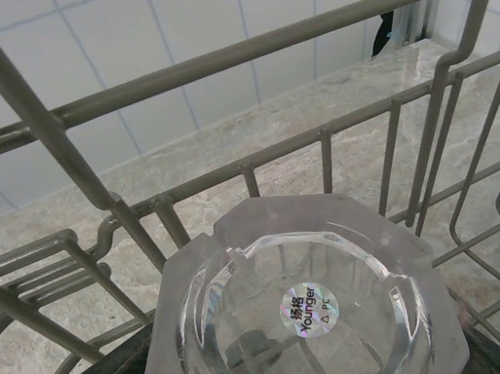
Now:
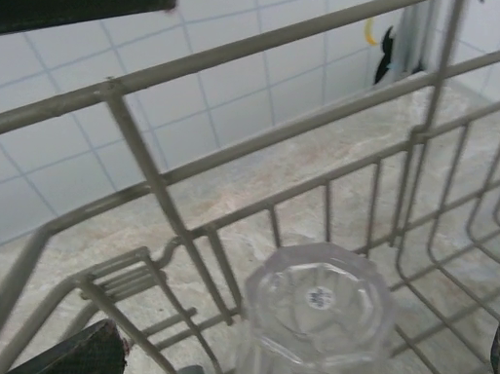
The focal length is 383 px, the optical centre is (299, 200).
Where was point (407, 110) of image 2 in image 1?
[408, 81]
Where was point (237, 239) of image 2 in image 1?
[206, 232]
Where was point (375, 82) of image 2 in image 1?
[374, 53]
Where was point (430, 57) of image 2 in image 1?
[436, 24]
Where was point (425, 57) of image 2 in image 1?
[430, 24]
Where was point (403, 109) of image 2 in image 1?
[403, 80]
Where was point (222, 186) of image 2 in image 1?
[194, 171]
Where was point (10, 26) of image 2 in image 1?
moved
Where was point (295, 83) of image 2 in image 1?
[282, 54]
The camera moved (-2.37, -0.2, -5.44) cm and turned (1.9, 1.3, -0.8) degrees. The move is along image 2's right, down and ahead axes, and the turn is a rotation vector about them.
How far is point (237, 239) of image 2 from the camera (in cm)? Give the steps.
In image 1: (206, 232)
Lens distortion: small
Without the rotation = (206, 232) rotated by (-1.9, -1.3, 0.8) degrees = (196, 244)
Disparity in x = 196 - 237 = -41 px
Pixels from centre = 196 - 299 = -103 px
Depth = (focal length · move right - pixels from centre · move ahead) / disparity = (383 · (-2.37) - (-103) · (-5.44)) / (-41) = (-907.71 - 560.32) / (-41) = -1468.03 / (-41) = 35.8 cm
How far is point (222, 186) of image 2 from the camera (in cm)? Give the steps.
In image 1: (194, 171)
Lens distortion: small
Without the rotation = (194, 171) rotated by (-1.9, -1.3, 0.8) degrees = (185, 182)
Disparity in x = 185 - 222 = -37 px
Pixels from centre = 185 - 299 = -114 px
Depth = (focal length · move right - pixels from centre · move ahead) / disparity = (383 · (-2.37) - (-114) · (-5.44)) / (-37) = (-907.71 - 620.16) / (-37) = -1527.87 / (-37) = 41.3 cm
